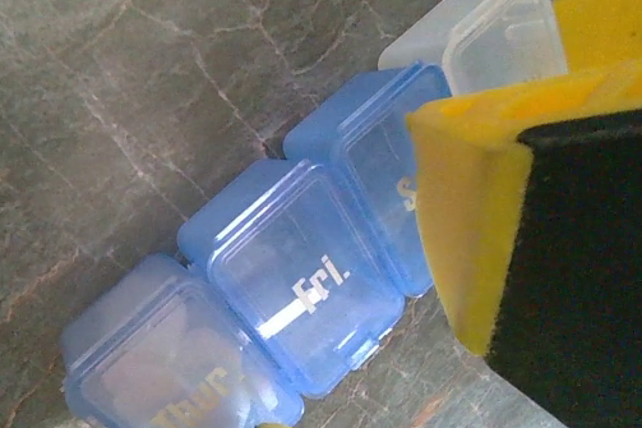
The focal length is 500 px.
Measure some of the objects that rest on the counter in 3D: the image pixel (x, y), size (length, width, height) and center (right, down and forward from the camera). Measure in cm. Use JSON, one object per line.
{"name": "blue plastic pill organizer", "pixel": [282, 243], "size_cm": [4.0, 2.8, 2.3], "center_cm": [-0.7, 1.1, 9.9]}

